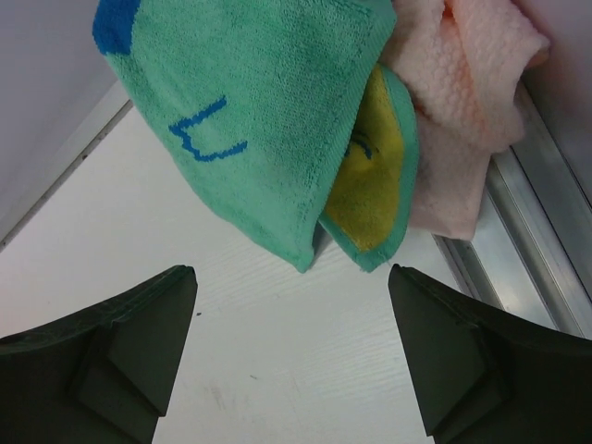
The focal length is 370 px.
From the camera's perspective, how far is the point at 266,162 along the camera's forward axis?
0.17 metres

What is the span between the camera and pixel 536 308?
19.1 centimetres

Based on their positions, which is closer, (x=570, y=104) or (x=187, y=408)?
(x=570, y=104)

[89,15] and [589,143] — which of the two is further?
[89,15]

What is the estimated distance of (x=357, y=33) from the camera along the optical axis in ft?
0.47

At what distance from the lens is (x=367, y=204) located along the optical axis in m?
0.19

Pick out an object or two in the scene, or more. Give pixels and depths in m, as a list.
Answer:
- pale pink towel (462, 102): 0.158 m
- green towel (250, 120): 0.166 m
- metal rail (528, 240): 0.188 m

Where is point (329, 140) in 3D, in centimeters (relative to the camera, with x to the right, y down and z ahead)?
(1.6, -3.6, 16.3)

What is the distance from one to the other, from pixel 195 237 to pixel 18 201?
0.26 m

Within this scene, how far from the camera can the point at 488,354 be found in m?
0.07

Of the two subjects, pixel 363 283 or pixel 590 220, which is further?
pixel 363 283

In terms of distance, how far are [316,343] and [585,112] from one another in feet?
0.65

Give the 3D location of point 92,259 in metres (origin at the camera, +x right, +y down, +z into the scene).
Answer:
(-0.204, 0.039, 0.366)

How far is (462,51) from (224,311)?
23.7 cm

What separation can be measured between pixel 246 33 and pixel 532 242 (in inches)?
6.82

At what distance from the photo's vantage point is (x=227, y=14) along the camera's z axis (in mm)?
155

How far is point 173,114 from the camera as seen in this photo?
19.3 centimetres

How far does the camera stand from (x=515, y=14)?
0.13 meters
